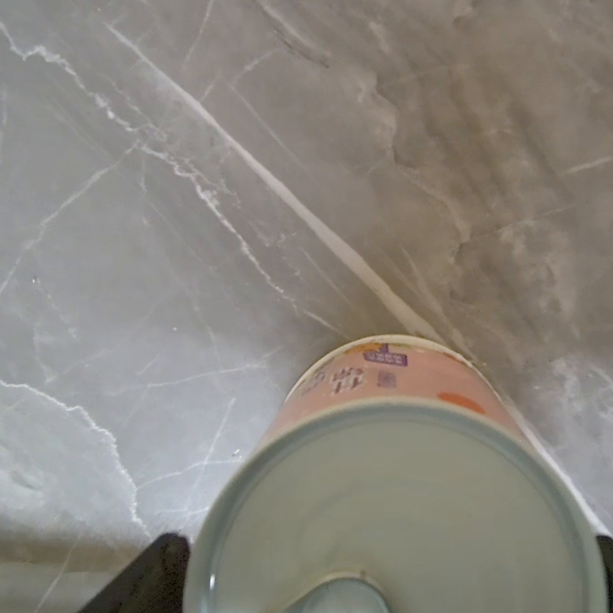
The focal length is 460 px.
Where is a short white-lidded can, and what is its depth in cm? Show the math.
Pixel: (396, 569)
Edges: (205, 520), (585, 520)
Size in pixels = 585 - 205 = 380 px
True size ≈ 6.8 cm
Distance = focal length × true size / size in pixels = 460 × 6.8 / 380 = 8.2 cm
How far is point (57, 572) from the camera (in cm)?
15.0
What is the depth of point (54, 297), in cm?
14.2
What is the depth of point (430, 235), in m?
0.14
